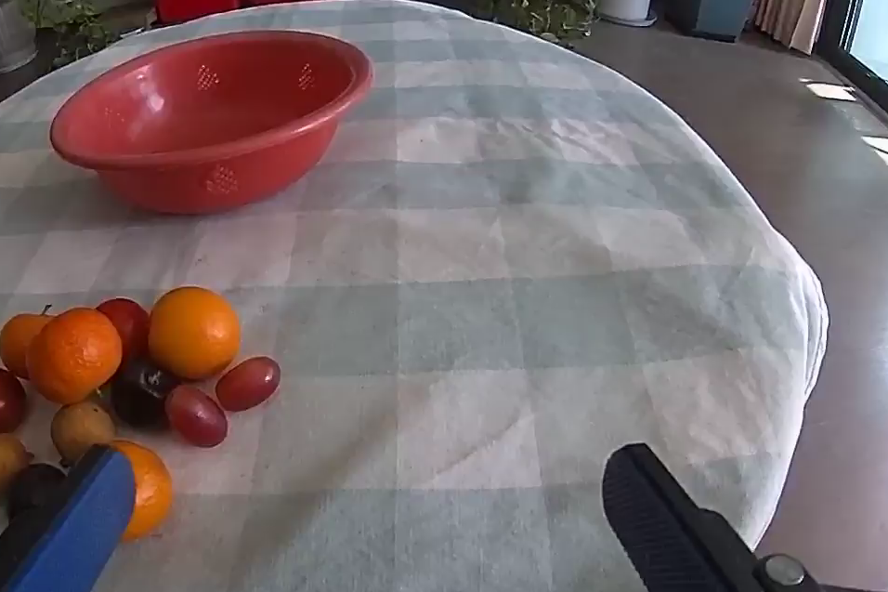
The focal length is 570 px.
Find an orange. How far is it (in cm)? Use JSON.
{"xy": [191, 322], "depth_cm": 21.9}
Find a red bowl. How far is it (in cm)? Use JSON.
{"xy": [217, 121], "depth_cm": 39.2}
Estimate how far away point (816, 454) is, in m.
0.68
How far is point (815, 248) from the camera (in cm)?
98.8
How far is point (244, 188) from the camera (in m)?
0.29
